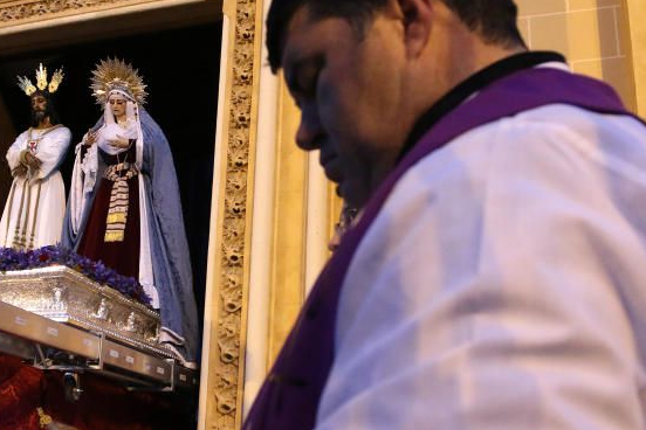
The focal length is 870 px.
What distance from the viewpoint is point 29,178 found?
24.9 ft

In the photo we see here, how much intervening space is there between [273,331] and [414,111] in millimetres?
4813

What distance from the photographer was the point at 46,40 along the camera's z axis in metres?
7.69

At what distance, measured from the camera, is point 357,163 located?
1122mm

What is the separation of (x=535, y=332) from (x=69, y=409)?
5.24 meters

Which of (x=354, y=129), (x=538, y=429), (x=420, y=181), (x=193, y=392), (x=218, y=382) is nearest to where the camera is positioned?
(x=538, y=429)

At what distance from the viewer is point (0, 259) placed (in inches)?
225

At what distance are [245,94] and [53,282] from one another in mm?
2043

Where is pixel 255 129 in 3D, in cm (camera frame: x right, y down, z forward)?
(-50, -63, 643)

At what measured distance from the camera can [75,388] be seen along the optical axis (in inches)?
203

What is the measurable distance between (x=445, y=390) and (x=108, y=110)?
714 centimetres

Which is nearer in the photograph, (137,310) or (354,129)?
(354,129)

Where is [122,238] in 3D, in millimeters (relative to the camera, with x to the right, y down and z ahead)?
(-1630, 195, 6984)

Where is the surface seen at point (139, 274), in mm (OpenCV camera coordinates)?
(-1452, 468, 6821)

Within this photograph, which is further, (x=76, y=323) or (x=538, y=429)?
(x=76, y=323)

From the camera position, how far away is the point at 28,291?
563 cm

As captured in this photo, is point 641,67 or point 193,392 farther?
point 193,392

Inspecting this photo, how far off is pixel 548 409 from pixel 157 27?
725 centimetres

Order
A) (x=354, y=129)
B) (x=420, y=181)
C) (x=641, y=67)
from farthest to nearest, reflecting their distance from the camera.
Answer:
(x=641, y=67)
(x=354, y=129)
(x=420, y=181)

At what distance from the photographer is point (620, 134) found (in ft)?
2.88

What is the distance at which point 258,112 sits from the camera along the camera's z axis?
21.1 ft

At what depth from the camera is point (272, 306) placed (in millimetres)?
5853

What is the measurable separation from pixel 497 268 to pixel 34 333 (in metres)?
4.30
